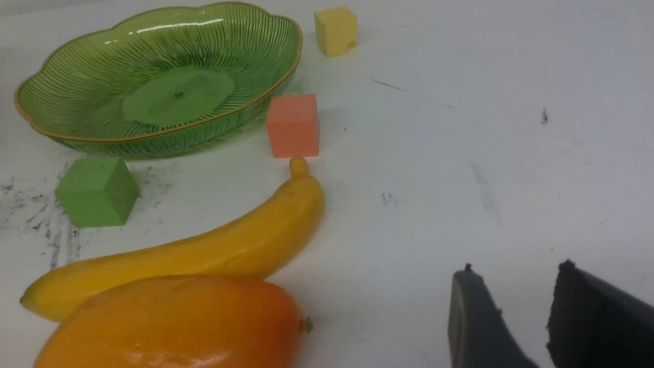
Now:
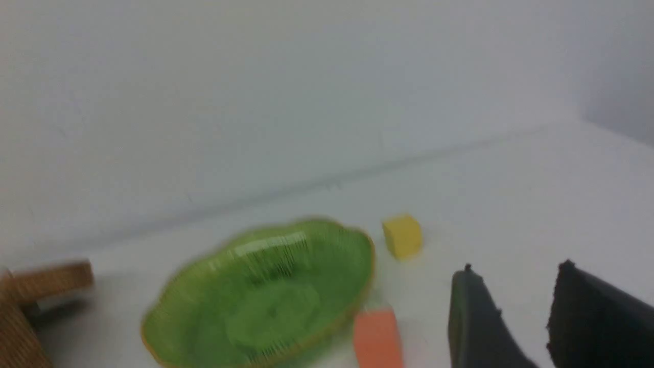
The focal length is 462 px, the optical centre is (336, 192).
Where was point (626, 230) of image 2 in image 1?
[568, 44]
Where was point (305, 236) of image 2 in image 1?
[222, 19]
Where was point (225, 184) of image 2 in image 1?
out of view
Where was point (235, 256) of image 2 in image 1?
[136, 36]
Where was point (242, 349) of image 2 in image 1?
[142, 130]
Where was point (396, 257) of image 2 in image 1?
[325, 53]
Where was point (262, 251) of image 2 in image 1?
[170, 30]
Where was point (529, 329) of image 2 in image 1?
[453, 127]
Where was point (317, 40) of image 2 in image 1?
out of view
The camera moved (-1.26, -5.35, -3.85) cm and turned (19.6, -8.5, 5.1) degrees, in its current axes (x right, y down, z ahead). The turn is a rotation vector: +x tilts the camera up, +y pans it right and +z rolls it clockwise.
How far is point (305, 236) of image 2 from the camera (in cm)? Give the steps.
Match in image 1: (222, 19)
Lens distortion: small
With the camera's turn undone = (222, 19) rotated by (-19.6, 8.5, -5.1) degrees = (291, 193)
Shift in y = 193 - 236 = -43 px
Pixels from centre = 193 - 192 = 1 px
Depth = (focal length * move down - pixels from centre * move ahead) / shift = (462 * (-5.35) - 1 * (-3.85)) / (-43) = (-2471.7 - (-3.85)) / (-43) = -2467.85 / (-43) = 57.4 cm
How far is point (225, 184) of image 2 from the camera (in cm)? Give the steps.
Match in image 1: out of view, so can't triangulate
Depth by eye ~ 79.9 cm
